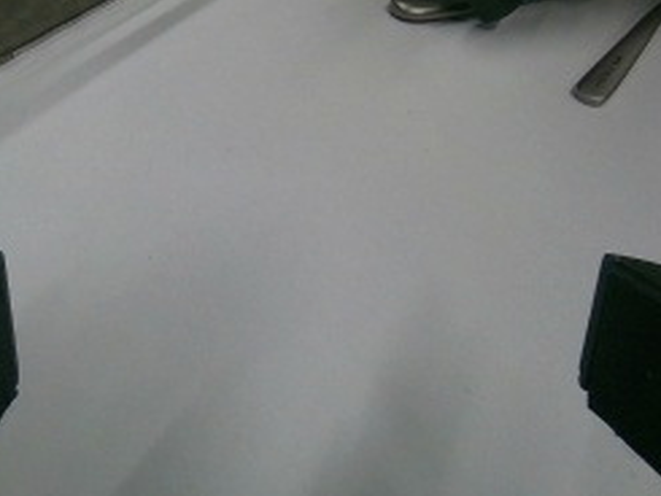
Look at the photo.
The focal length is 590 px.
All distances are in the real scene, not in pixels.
<question>The spot at pixel (66, 238) to the spot at pixel (33, 451), how far? Round it. Say it as you would aloud.</question>
<answer>Six centimetres.</answer>
<question>The spot at pixel (219, 448) to the spot at pixel (446, 130), how far? Round it. Say it as you would aloud.</question>
<answer>Fourteen centimetres.</answer>
<question>The spot at pixel (244, 276) to the spot at pixel (149, 109), how far? Round it. Say it as you would aloud.</question>
<answer>Eight centimetres.</answer>
<question>which of the spot at pixel (370, 438) and the spot at pixel (446, 130) does the camera see from farther away</question>
<answer>The spot at pixel (446, 130).</answer>
<question>Distance of the spot at pixel (244, 276) from the lens? Round it. Say it as you would aloud.</question>
<answer>Sixteen centimetres.</answer>
